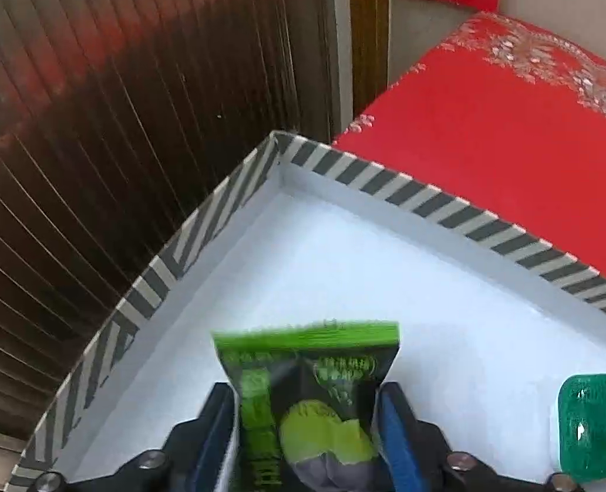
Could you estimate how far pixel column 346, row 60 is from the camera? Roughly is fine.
Depth: 56 centimeters.
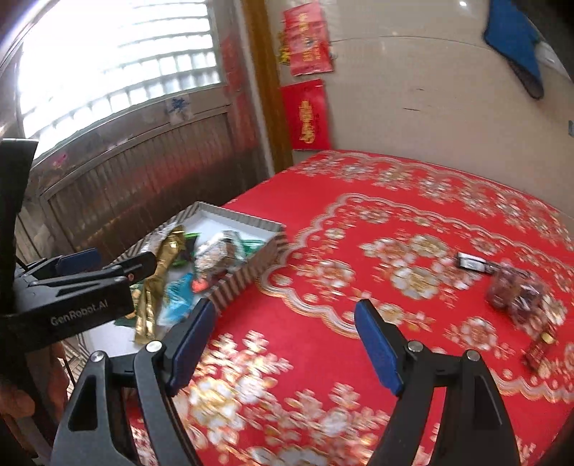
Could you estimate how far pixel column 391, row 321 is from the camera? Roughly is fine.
Depth: 20 centimeters.
